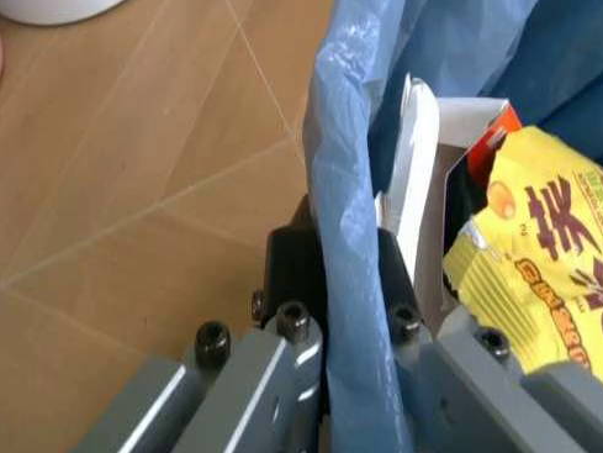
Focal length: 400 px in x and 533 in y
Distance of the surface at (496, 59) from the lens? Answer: 19.8 centimetres
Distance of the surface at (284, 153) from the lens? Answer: 57.1 centimetres
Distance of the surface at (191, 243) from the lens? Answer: 51.1 centimetres
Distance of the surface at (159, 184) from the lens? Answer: 54.3 centimetres
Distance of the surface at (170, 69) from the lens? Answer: 62.4 centimetres
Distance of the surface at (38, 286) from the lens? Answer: 48.0 centimetres
